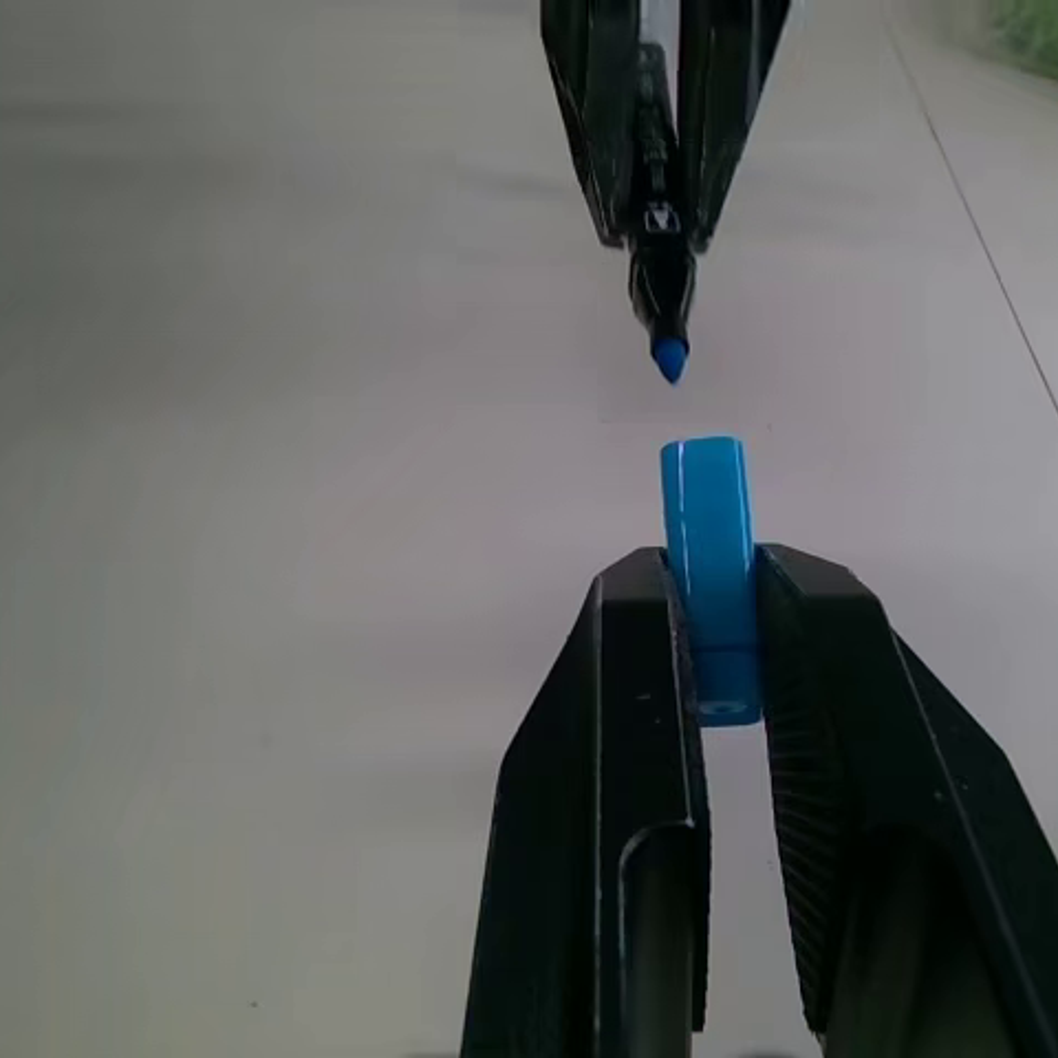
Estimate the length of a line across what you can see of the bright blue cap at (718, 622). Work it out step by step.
Actual size ≈ 3.2 cm
Opposite edges: (700, 440), (729, 727)
Size in the image = √((729 − 700)² + (727 − 440)²) = 288 px
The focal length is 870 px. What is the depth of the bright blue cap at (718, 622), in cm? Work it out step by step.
Depth = focal length × actual size / size in the image = 870 × 3.2 / 288 = 9.7 cm
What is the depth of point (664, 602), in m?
0.081
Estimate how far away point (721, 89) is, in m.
0.143
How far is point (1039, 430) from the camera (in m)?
0.318
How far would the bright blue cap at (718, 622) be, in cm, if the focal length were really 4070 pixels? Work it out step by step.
Depth = focal length × actual size / size in the image = 4070 × 3.2 / 288 = 45.2 cm
